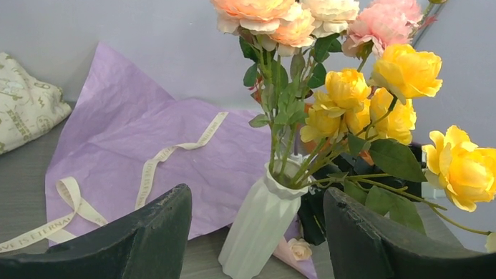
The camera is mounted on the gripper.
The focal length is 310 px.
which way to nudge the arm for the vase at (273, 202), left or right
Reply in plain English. Going by the photo, right.
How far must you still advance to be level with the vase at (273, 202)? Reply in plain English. 13.9 cm more.
